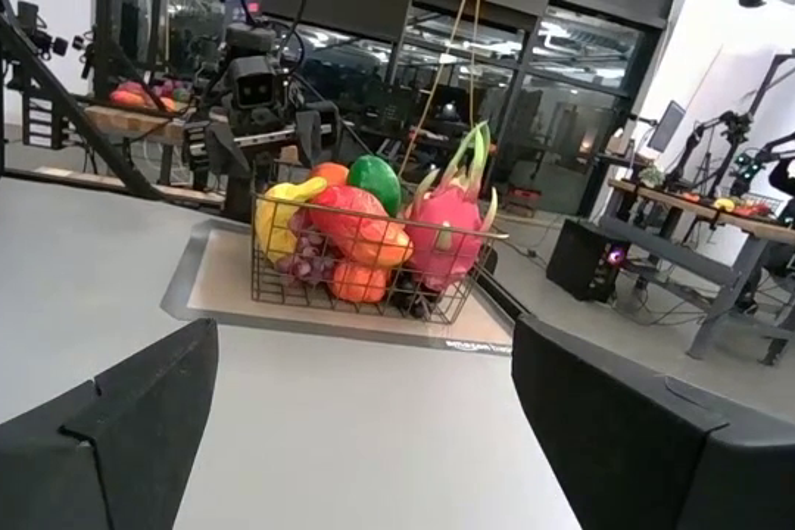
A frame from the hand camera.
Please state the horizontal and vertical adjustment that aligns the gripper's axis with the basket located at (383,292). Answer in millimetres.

Right 48 millimetres / down 169 millimetres

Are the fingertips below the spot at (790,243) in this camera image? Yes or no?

Yes

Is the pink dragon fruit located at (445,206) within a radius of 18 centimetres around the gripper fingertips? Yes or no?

No

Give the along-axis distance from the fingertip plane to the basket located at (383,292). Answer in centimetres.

~39.8 centimetres

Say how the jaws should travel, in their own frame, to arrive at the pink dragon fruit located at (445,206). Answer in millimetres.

Right 110 millimetres / down 70 millimetres / forward 399 millimetres

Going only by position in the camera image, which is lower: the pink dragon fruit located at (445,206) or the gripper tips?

The gripper tips

